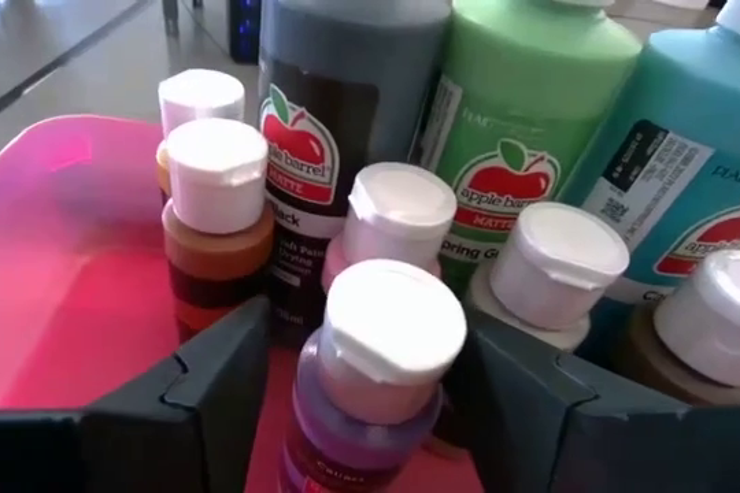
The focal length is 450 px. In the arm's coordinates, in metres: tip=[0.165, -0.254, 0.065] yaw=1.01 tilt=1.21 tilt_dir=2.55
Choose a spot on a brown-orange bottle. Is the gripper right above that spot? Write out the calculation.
Brown-orange bottle: pixel (217, 218)
Going straight down, the gripper lands at: (362, 317)
Gap right in the picture ≈ -0.039 m
Gap up in the picture ≈ 0.024 m
Picture right, in the arm's axes = (cos(yaw), sin(yaw)) = (cos(1.01), sin(1.01)) = (0.532, 0.847)
Picture up, in the arm's axes = (-sin(yaw), cos(yaw)) = (-0.847, 0.532)
Move = gap right × picture right + gap up × picture up = -0.039 × (0.532, 0.847) + 0.024 × (-0.847, 0.532) = (-0.041, -0.020) m
Target = tip + move = (0.165, -0.254) + (-0.041, -0.020) = (0.124, -0.274) m
Distance to move = √((-0.041)² + (-0.020)²) = 0.046 m
Lined up (within 0.02 m)? 0.046 ≥ 0.02, so no
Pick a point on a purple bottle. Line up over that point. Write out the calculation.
Purple bottle: pixel (372, 377)
Going straight down, the gripper lands at: (362, 317)
Gap right in the picture ≈ -0.004 m
Gap up in the picture ≈ -0.028 m
Picture right, in the arm's axes = (cos(yaw), sin(yaw)) = (cos(1.01), sin(1.01)) = (0.532, 0.847)
Picture up, in the arm's axes = (-sin(yaw), cos(yaw)) = (-0.847, 0.532)
Move = gap right × picture right + gap up × picture up = -0.004 × (0.532, 0.847) + (-0.028) × (-0.847, 0.532) = (0.022, -0.018) m
Target = tip + move = (0.165, -0.254) + (0.022, -0.018) = (0.187, -0.272) m
Distance to move = √(0.022² + (-0.018)²) = 0.028 m
Lined up before the move (within 0.02 m)? 0.028 ≥ 0.02, so no
